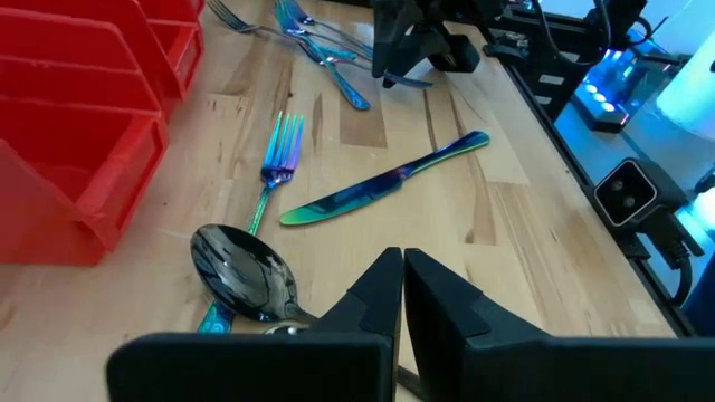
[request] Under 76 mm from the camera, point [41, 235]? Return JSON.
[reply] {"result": false}
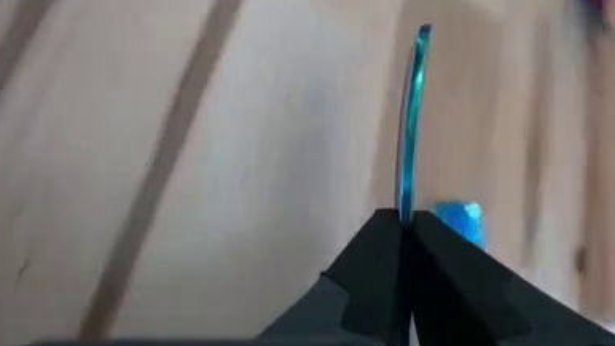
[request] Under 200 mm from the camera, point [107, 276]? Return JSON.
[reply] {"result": true}
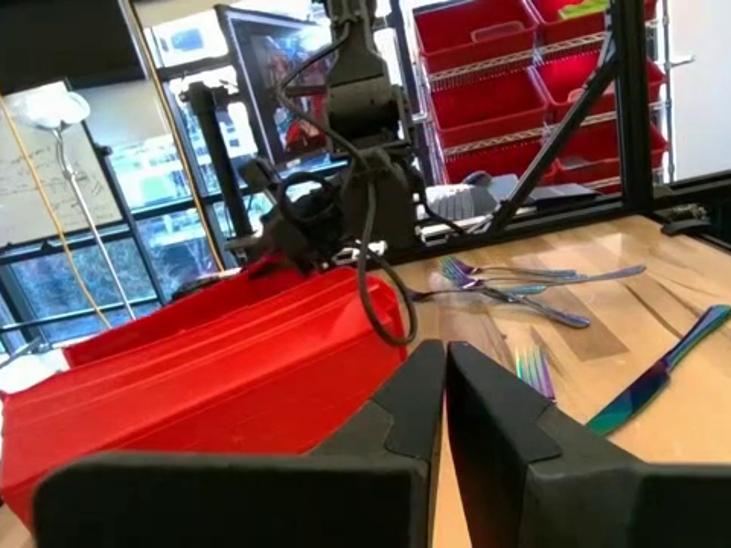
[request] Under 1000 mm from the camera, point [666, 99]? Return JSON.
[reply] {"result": false}
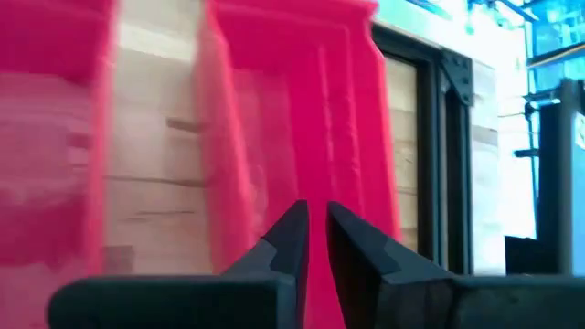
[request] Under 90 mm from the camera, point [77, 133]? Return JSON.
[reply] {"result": false}
